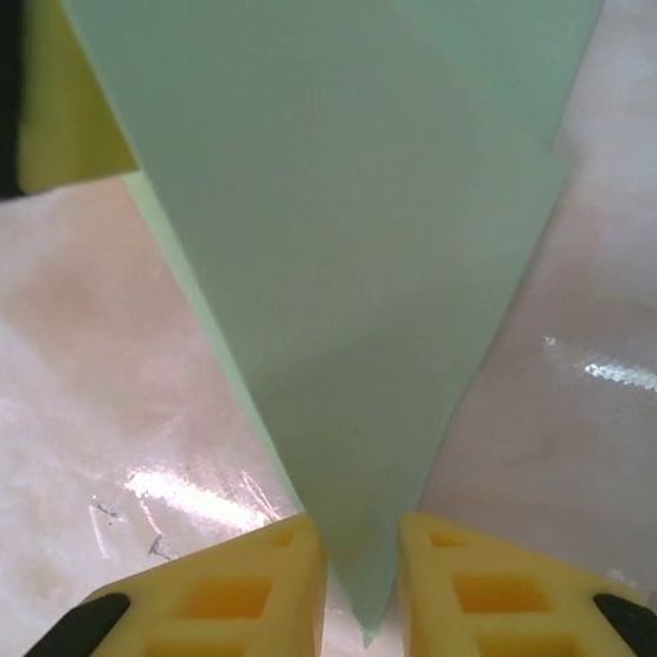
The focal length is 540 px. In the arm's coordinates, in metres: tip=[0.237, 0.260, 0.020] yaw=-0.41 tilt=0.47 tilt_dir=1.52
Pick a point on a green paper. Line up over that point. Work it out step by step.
Green paper: pixel (357, 204)
Going straight down, the gripper lands at: (374, 515)
Gap right in the picture ≈ -0.002 m
Gap up in the picture ≈ 0.059 m
Picture right, in the arm's axes = (cos(yaw), sin(yaw)) = (cos(-0.41), sin(-0.41)) = (0.917, -0.399)
Picture up, in the arm's axes = (-sin(yaw), cos(yaw)) = (0.399, 0.917)
Move = gap right × picture right + gap up × picture up = -0.002 × (0.917, -0.399) + 0.059 × (0.399, 0.917) = (0.022, 0.055) m
Target = tip + move = (0.237, 0.260) + (0.022, 0.055) = (0.259, 0.315) m
Length of the move = √(0.022² + 0.055²) = 0.059 m
Already lined up (within 0.02 m)? 0.059 ≥ 0.02, so no
